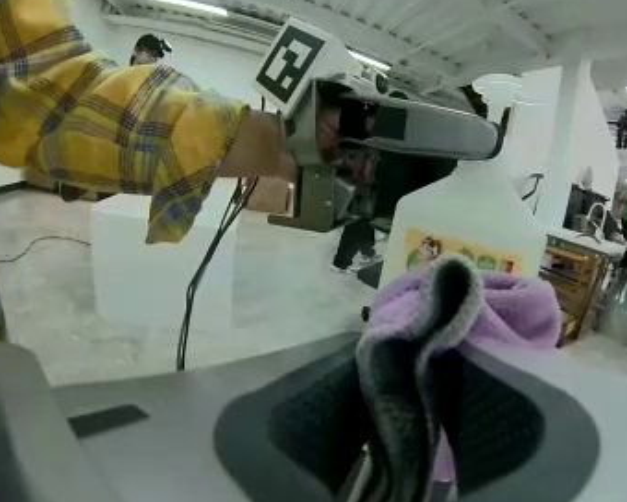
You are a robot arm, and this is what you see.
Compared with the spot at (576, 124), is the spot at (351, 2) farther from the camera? yes
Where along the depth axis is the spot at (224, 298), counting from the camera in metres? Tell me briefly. Its depth is about 1.62 m.
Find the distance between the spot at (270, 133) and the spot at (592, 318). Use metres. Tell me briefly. They're about 2.69 m apart.
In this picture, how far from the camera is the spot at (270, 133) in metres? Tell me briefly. It's 0.22 m away.
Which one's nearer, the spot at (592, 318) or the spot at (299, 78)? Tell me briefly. I'd say the spot at (299, 78).
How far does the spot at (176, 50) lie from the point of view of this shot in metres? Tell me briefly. Approximately 3.88 m.
